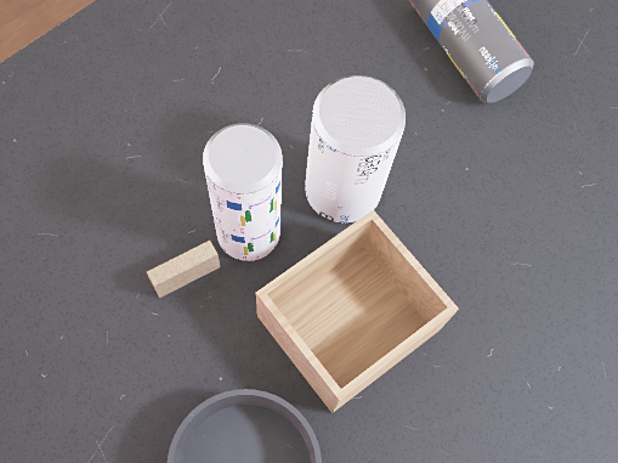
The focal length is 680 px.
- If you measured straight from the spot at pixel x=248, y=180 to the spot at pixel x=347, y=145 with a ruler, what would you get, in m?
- 0.077 meters
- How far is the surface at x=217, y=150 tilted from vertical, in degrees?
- 90 deg
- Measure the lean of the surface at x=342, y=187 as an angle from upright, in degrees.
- 0 deg
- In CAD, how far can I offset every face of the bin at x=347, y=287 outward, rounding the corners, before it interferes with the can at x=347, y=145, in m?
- 0.017 meters
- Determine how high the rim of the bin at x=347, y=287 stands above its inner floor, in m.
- 0.056 meters
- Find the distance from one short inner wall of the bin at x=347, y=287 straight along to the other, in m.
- 0.100 meters
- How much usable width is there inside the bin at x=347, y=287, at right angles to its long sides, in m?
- 0.087 meters
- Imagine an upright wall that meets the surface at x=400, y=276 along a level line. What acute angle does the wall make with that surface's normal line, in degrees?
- 90 deg
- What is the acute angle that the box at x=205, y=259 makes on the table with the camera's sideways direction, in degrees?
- 30 deg
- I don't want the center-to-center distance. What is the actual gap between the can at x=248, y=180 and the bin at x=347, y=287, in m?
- 0.037 meters
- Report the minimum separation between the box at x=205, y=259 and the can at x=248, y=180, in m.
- 0.008 meters
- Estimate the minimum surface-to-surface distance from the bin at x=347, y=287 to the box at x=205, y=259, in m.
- 0.052 meters
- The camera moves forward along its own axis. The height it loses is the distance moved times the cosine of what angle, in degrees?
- 23 deg
